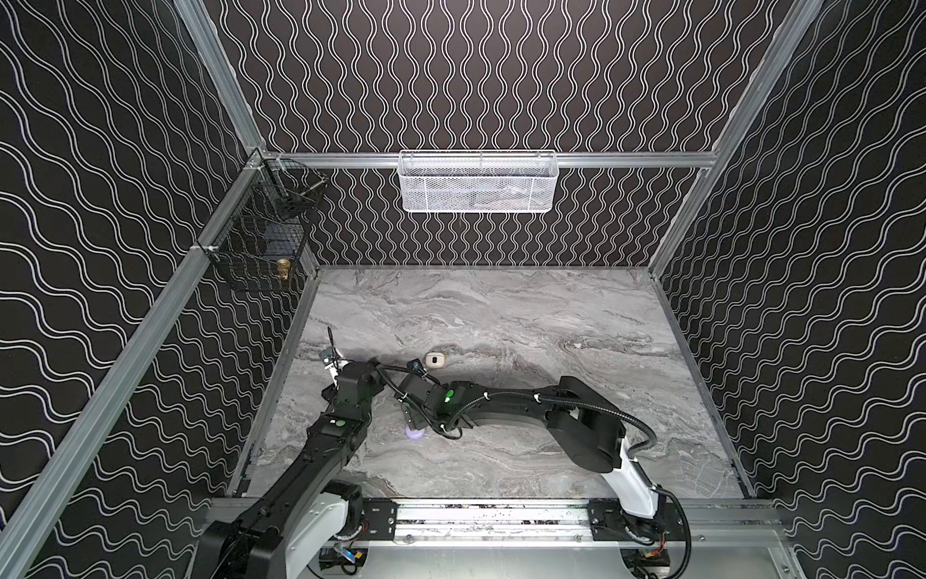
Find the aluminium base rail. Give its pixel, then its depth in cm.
(416, 522), 77.3 cm
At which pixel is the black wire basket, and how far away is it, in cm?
(258, 235), 95.2 cm
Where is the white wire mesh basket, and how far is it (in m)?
(507, 185), 0.967 m
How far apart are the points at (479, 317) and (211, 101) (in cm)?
82.7
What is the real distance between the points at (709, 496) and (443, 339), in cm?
72.8
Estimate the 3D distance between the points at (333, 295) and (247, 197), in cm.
39.2
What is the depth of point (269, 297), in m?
1.014
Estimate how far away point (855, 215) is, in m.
0.606
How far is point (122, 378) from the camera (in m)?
0.541
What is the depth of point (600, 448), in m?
0.520
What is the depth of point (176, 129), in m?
0.676
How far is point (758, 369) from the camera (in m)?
0.814
